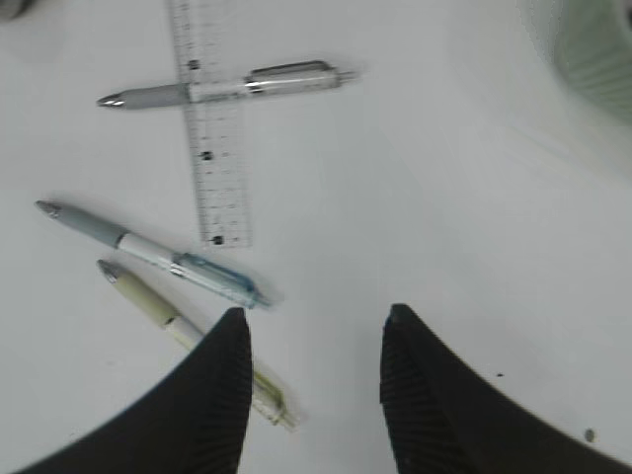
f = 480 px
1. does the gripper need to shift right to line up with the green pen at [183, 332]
no
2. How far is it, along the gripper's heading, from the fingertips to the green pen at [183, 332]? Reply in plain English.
13.1 centimeters or so.
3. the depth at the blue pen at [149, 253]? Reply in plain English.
I'd estimate 28.1 centimeters.
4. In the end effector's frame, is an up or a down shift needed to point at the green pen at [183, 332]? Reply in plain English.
Go down.
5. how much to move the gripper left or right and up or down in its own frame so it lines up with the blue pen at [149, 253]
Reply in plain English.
Move 9.2 centimeters left and 6.1 centimeters down.
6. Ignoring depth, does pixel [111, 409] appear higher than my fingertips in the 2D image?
No.
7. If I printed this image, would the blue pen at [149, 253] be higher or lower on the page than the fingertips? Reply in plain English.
The blue pen at [149, 253] is higher in the image.
